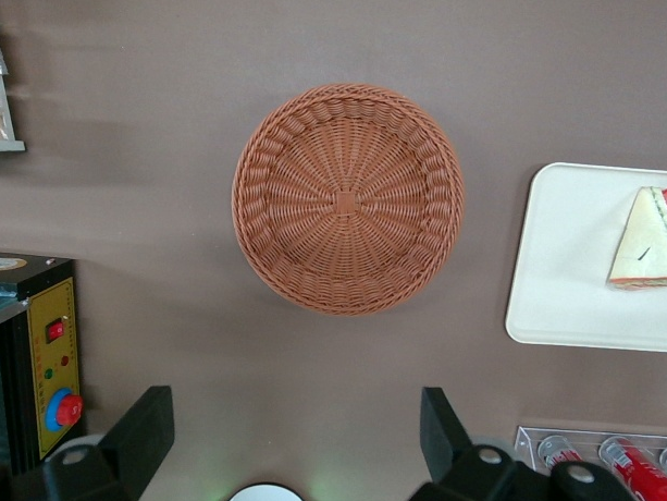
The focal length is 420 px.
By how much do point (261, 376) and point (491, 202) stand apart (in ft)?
1.39

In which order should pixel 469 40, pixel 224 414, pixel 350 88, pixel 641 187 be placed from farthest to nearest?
pixel 224 414
pixel 641 187
pixel 469 40
pixel 350 88

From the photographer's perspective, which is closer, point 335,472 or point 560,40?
point 560,40

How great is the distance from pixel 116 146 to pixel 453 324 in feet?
1.76

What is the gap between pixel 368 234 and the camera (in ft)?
1.92

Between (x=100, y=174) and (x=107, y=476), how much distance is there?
1.865ft

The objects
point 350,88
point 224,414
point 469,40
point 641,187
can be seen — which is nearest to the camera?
point 350,88

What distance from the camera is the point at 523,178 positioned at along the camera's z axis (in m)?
0.58

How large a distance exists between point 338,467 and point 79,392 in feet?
1.39

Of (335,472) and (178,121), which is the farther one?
(335,472)

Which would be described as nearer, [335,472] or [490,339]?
[490,339]

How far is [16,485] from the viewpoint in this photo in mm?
100

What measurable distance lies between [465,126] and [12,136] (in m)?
0.59

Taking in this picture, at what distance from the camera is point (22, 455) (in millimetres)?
525

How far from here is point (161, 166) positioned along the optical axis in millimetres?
572

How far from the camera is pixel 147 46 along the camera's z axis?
53.8 centimetres

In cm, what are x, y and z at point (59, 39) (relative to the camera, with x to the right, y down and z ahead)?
(-34.7, -26.6, 53.4)

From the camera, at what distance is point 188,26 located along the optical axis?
53.3 cm

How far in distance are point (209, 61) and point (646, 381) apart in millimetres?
796

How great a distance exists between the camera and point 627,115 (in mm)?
562

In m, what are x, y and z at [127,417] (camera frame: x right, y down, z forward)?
(-0.061, 0.049, 0.122)

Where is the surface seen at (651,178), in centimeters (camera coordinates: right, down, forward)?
(43.6, -9.9, 58.0)

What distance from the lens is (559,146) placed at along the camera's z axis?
57.1 cm
